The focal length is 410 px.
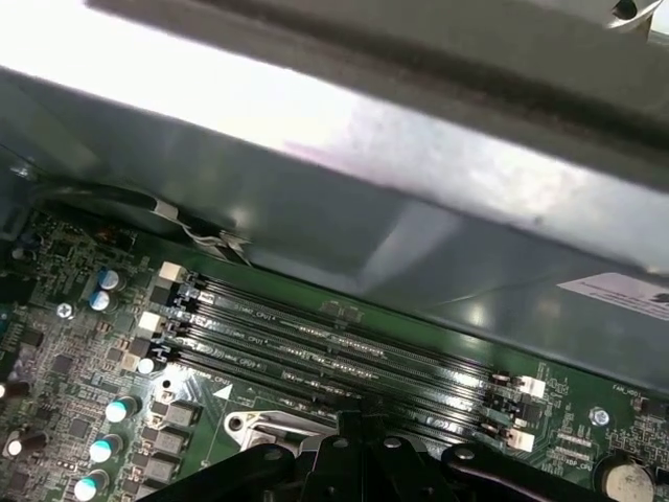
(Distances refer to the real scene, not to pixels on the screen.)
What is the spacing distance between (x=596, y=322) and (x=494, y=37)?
0.09 m

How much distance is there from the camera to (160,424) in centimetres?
16.8

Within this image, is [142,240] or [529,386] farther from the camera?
[142,240]

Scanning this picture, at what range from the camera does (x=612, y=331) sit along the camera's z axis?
0.10m

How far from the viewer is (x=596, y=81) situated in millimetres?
33

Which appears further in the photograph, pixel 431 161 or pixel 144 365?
pixel 144 365

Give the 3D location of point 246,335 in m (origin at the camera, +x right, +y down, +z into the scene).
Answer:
(-0.037, 0.033, 0.175)

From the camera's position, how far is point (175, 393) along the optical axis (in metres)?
0.17

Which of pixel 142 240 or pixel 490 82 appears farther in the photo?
pixel 142 240

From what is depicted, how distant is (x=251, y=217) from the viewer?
0.12 metres

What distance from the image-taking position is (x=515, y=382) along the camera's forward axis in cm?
16.6

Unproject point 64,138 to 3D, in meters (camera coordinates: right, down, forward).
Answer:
(-0.066, -0.029, 0.099)

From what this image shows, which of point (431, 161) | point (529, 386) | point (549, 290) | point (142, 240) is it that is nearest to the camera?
point (431, 161)

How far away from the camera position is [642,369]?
14.7 cm

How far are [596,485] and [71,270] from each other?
242 mm

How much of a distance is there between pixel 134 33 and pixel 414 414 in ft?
0.56

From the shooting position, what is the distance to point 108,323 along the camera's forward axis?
17.4 centimetres

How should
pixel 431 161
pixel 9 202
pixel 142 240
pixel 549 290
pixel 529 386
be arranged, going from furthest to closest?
pixel 142 240 > pixel 529 386 > pixel 9 202 > pixel 549 290 > pixel 431 161

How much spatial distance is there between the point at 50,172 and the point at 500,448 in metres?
0.19

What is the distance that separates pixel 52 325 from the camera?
0.567 feet

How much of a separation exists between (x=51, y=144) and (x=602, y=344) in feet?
0.54

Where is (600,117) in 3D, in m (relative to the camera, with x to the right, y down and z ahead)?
(0.021, -0.011, 0.033)

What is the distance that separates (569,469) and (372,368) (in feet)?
0.31
